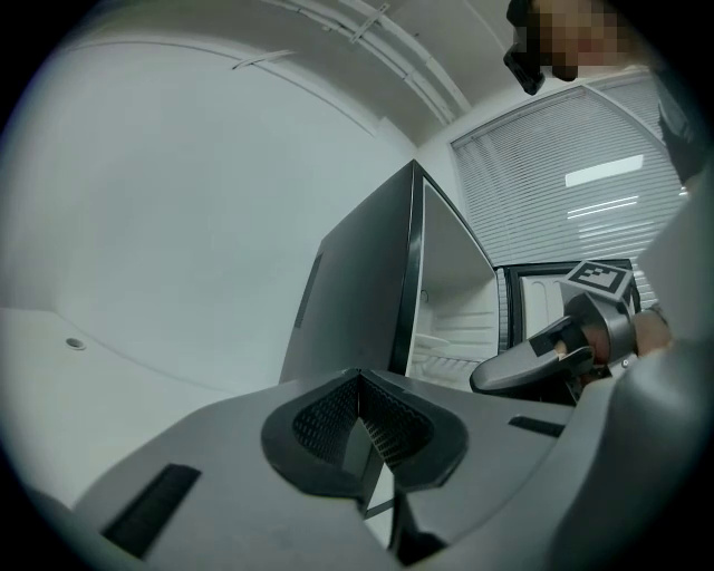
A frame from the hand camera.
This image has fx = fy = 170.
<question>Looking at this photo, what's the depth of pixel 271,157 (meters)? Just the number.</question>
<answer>0.480</answer>
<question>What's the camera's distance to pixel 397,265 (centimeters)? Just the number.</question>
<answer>16.4</answer>
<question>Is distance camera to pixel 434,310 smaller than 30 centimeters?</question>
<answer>No</answer>
